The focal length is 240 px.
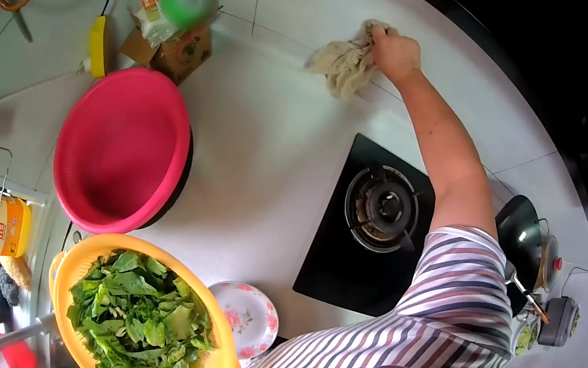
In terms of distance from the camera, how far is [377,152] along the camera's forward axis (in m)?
0.583

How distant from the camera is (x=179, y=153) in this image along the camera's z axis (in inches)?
13.90

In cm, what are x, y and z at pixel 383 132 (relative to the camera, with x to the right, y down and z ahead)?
(23.2, -13.4, 59.3)

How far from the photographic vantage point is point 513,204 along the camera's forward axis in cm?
53.1

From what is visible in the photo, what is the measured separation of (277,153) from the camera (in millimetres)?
525

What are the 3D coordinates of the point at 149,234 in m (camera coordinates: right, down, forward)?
(-0.317, 0.110, 0.455)

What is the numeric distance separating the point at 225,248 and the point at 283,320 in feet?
0.644

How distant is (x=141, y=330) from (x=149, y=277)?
3.65 inches

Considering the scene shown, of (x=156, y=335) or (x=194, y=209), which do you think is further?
(x=194, y=209)

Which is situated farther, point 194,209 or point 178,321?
point 194,209

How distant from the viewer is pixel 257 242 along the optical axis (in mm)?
479

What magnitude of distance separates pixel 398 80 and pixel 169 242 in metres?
0.540

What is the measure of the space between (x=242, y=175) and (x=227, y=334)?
32.7cm

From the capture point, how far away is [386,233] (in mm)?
536

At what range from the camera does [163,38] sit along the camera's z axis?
377 millimetres

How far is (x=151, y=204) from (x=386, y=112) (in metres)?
0.584

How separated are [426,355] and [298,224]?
383 millimetres

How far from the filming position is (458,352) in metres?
0.119

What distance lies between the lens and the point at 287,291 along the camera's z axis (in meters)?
0.478

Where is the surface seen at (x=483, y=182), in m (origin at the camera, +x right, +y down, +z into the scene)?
(0.237, -0.001, 0.236)
